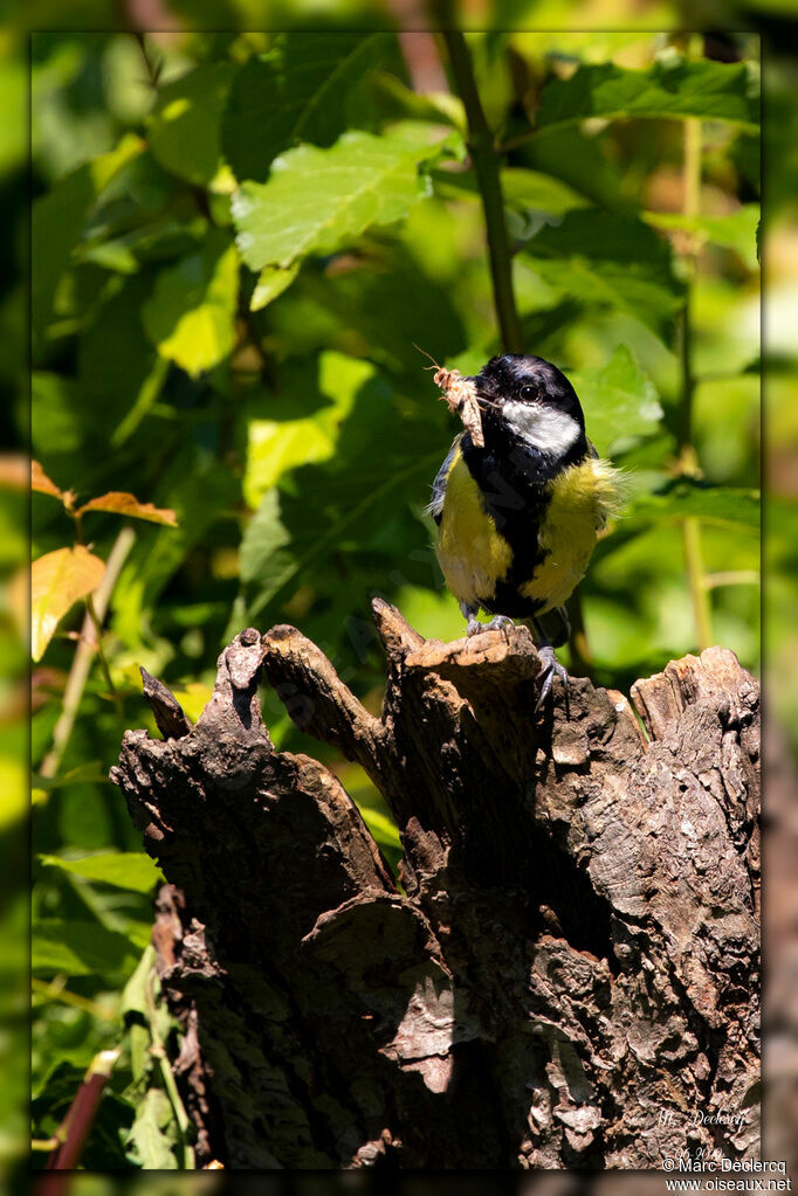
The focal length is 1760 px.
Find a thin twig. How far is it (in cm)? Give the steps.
Location: (687, 379)
Endpoints: (692, 40), (701, 647)
Size in the image = √((701 - 692)² + (647 - 40)²) = 607 px
Real size ≈ 22.0 cm
Depth = focal length · real size / size in the image = 1760 · 22.0 / 607 = 63.8 cm
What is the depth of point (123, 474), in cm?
65.4
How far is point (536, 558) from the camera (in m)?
0.567
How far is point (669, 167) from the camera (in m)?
0.765
